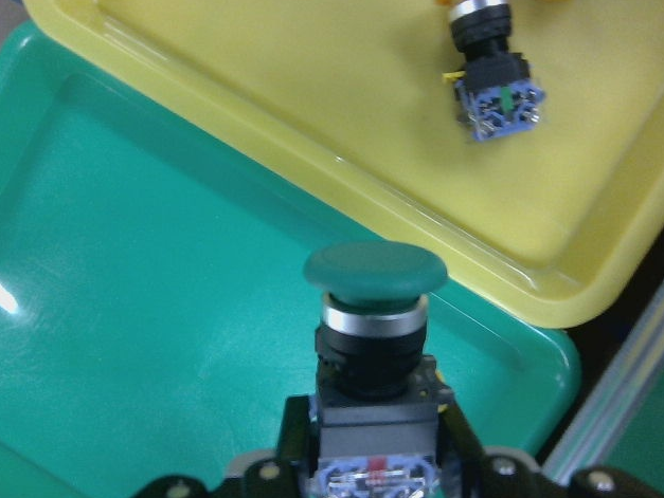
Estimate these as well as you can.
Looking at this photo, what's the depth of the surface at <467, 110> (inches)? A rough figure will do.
10
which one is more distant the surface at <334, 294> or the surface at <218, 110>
surface at <218, 110>
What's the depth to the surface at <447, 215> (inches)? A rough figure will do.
11
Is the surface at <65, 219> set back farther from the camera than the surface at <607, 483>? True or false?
true
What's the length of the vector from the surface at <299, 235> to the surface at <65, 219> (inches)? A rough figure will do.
5
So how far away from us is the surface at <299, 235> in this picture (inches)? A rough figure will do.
11
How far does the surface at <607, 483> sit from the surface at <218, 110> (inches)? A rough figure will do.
9
